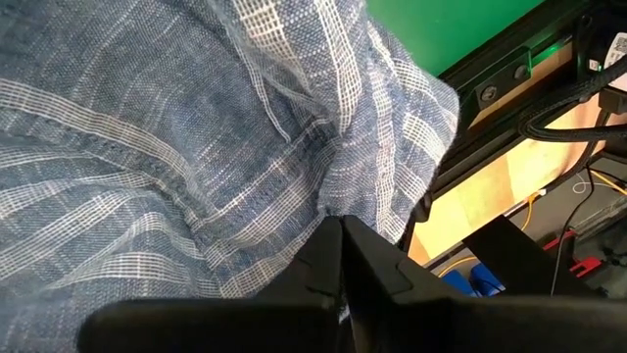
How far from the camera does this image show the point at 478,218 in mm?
287

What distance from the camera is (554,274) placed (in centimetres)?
37.6

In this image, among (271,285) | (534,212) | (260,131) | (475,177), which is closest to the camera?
(271,285)

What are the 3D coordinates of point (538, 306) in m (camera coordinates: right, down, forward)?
(0.024, 0.014, 0.034)

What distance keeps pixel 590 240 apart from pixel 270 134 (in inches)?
89.34

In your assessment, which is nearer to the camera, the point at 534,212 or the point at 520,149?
the point at 520,149

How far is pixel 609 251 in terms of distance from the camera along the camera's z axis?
1720 millimetres

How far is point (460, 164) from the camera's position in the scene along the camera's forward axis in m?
0.208

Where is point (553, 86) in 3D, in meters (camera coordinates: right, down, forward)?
(0.156, -0.059, 0.203)

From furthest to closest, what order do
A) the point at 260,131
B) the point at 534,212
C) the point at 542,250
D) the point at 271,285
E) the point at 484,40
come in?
the point at 534,212, the point at 542,250, the point at 484,40, the point at 260,131, the point at 271,285

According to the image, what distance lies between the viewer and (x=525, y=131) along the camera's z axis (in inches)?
7.41

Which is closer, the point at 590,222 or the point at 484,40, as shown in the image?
the point at 484,40

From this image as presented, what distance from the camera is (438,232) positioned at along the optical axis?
281 millimetres

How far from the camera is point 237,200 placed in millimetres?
139

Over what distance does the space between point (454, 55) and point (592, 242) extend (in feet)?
7.163

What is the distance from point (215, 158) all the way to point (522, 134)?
17.8 centimetres

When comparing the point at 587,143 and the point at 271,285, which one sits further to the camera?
the point at 587,143

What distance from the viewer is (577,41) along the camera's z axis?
17.6 centimetres

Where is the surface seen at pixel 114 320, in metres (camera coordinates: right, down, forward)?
(-0.022, 0.015, 0.034)

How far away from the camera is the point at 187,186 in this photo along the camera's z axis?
140mm

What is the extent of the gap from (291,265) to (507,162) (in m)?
0.247

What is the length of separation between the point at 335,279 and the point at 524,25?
0.615 ft

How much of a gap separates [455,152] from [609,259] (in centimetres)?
217.1
